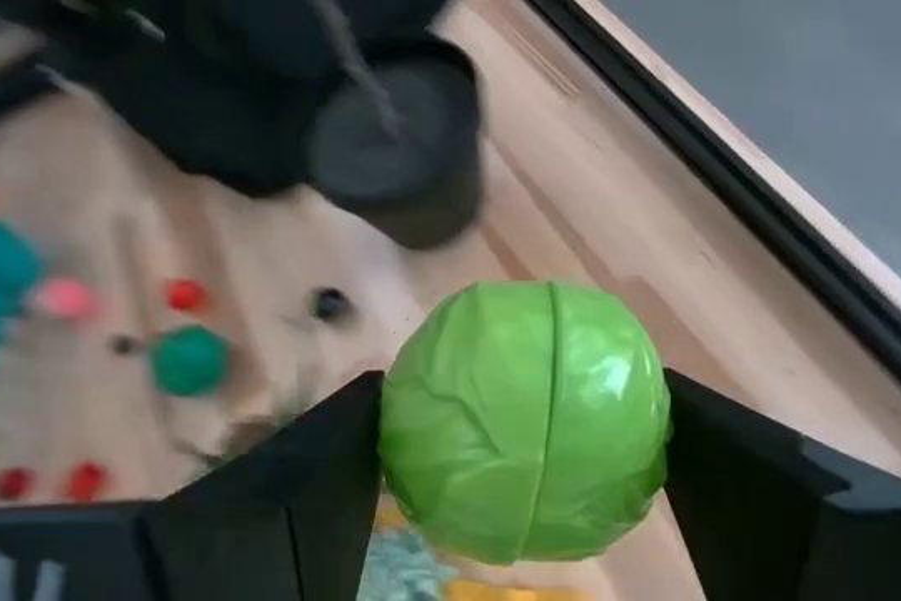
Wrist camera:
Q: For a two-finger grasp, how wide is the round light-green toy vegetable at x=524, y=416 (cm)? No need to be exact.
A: 5 cm
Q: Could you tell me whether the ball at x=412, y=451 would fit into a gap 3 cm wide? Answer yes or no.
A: no
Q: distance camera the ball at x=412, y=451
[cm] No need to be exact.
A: 9 cm
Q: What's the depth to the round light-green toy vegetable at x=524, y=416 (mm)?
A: 83 mm
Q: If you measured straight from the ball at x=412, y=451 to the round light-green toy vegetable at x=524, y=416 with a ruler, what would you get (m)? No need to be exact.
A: 0.02 m
